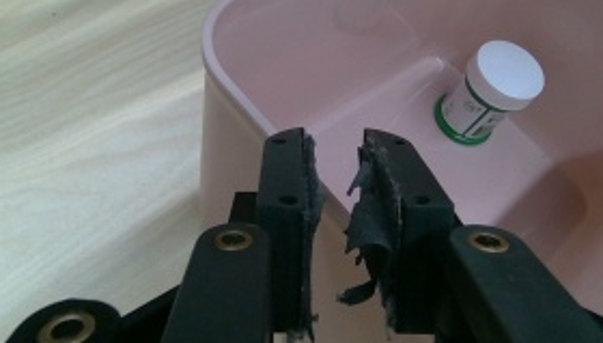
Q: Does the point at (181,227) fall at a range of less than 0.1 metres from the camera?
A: Nope
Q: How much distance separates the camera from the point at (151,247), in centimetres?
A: Depth: 22.4 centimetres.
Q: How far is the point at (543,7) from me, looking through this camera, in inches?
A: 10.1 inches or so.
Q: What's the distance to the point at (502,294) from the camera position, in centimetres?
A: The point at (502,294) sits about 6.3 centimetres away.
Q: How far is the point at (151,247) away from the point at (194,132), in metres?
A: 0.068 metres
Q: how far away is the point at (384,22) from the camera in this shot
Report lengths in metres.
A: It's roughly 0.233 metres from the lens.
